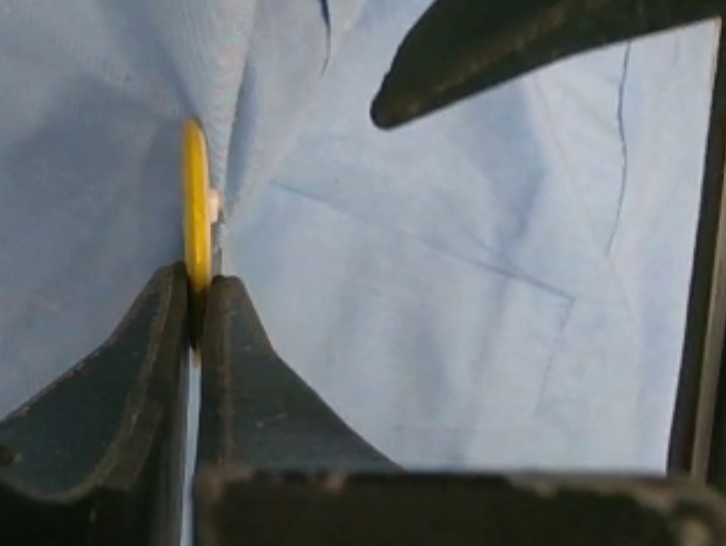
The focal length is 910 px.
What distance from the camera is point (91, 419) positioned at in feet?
0.278

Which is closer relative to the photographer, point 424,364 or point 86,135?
point 86,135

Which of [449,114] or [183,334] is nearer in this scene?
[183,334]

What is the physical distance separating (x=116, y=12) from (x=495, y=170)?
0.149 metres

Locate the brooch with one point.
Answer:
[193, 200]

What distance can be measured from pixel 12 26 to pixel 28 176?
0.114ft

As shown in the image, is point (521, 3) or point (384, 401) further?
point (384, 401)

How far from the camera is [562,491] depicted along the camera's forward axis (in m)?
0.036

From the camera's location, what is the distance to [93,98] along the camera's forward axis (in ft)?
0.627

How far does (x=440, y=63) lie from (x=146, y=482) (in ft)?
0.321

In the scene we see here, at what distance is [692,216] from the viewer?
37.1 centimetres

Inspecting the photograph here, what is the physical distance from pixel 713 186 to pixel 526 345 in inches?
6.01

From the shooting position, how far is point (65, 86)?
0.193 m

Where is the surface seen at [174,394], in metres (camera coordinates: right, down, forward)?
(-0.020, 0.013, 0.096)

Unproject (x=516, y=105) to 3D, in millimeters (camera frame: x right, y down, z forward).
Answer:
(49, -54, 296)

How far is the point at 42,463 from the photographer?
72 millimetres

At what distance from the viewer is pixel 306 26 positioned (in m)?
0.238

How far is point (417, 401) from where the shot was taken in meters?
0.294
